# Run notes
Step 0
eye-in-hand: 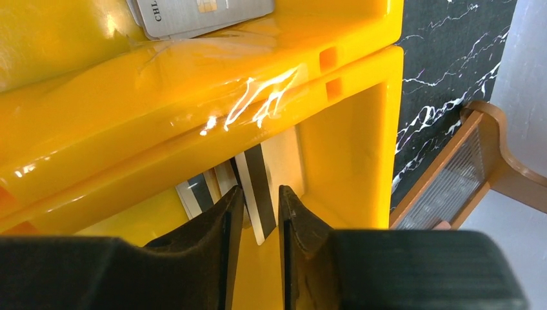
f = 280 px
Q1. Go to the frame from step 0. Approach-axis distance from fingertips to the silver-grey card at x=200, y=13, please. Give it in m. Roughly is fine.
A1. Approx. 0.04 m

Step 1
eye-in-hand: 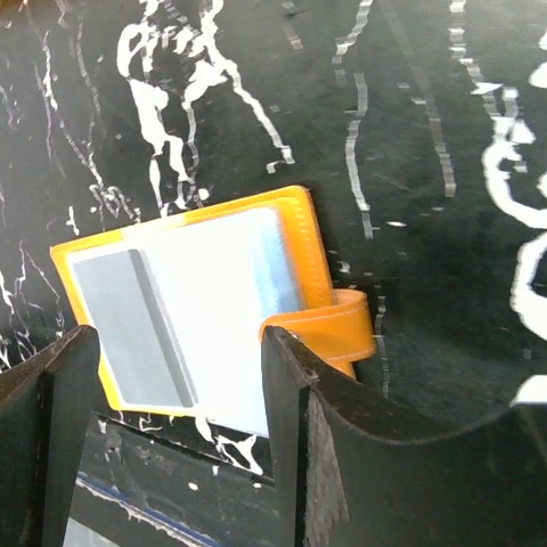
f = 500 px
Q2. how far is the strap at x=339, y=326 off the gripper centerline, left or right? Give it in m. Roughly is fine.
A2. Right 0.06 m

